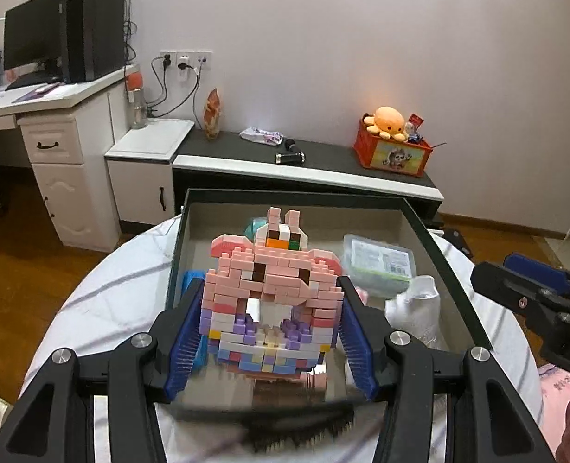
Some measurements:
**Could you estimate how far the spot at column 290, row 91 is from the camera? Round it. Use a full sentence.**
The estimated depth of the spot at column 290, row 91 from the camera is 1.2 m.

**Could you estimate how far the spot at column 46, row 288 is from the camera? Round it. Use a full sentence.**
The estimated depth of the spot at column 46, row 288 from the camera is 0.9 m.

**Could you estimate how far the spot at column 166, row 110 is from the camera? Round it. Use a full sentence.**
The estimated depth of the spot at column 166, row 110 from the camera is 1.2 m.

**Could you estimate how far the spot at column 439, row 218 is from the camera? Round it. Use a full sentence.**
The estimated depth of the spot at column 439, row 218 from the camera is 1.2 m.

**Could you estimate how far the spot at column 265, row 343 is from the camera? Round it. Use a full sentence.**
The estimated depth of the spot at column 265, row 343 from the camera is 0.1 m.

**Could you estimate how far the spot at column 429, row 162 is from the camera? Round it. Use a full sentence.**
The estimated depth of the spot at column 429, row 162 from the camera is 1.5 m.

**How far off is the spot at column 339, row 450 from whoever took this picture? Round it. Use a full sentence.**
The camera's distance to the spot at column 339, row 450 comes out to 0.2 m.

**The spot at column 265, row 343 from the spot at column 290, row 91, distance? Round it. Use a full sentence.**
The vector from the spot at column 265, row 343 to the spot at column 290, row 91 has a length of 1.3 m.

